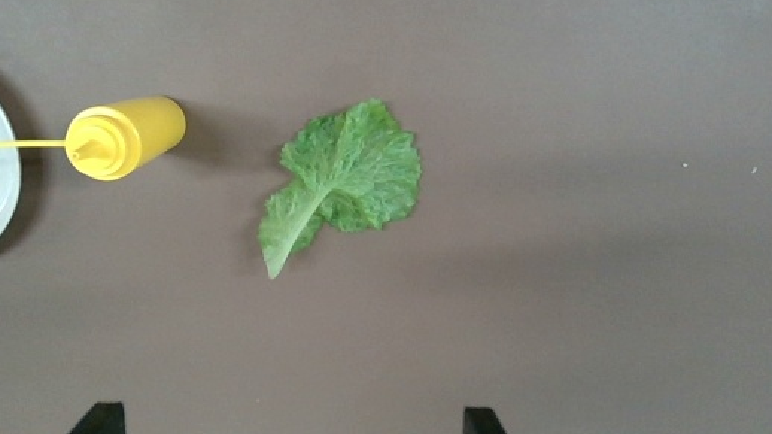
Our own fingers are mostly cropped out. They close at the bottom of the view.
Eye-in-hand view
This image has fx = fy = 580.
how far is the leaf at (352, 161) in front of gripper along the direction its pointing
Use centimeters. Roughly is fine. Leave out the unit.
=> 34
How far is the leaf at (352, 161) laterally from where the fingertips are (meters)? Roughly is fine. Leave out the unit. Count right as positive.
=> 0.03
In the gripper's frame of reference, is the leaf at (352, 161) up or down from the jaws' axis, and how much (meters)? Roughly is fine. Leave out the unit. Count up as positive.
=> 0.06
